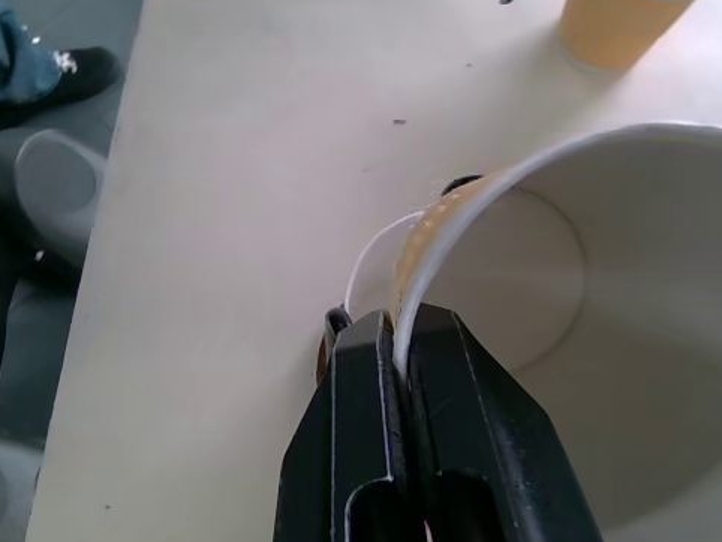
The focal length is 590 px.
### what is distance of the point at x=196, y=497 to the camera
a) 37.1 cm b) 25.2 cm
b

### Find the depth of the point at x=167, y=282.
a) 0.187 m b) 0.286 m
b

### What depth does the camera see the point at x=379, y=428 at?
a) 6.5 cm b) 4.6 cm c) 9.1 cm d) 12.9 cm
a

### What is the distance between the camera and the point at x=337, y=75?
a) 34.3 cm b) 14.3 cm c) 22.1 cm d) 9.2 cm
a

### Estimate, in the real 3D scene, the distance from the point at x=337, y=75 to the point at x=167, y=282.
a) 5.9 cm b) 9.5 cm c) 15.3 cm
c

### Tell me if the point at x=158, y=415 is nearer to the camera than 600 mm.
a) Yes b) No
a

